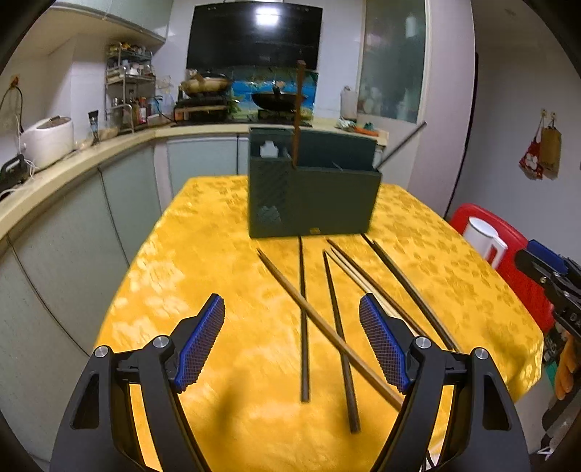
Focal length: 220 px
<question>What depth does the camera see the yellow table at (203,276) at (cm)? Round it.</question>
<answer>Its depth is about 27 centimeters.</answer>
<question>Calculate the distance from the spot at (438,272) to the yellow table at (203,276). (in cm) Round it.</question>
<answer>Roughly 36 centimeters.</answer>
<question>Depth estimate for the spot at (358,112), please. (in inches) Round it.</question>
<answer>Estimated at 53 inches.</answer>
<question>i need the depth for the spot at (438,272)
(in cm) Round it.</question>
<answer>Around 31 centimeters.</answer>
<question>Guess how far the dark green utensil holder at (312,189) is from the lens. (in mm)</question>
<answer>Estimated at 317 millimeters.</answer>
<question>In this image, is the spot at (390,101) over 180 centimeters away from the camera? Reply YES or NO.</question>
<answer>NO</answer>
